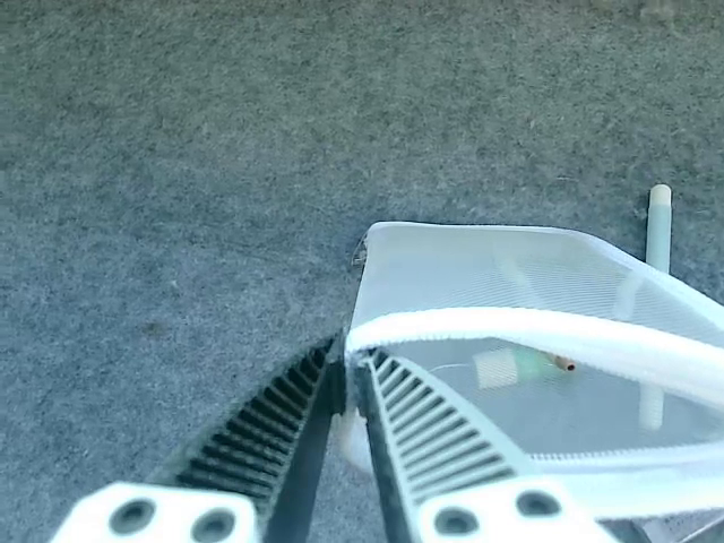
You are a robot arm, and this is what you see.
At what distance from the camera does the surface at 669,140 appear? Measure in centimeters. 28.6 cm
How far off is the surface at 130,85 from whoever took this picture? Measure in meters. 0.300 m
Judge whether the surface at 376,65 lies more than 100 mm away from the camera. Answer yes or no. Yes
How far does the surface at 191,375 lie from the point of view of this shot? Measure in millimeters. 275 mm
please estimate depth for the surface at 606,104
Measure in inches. 11.4 in
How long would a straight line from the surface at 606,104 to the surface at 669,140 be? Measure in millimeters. 39 mm
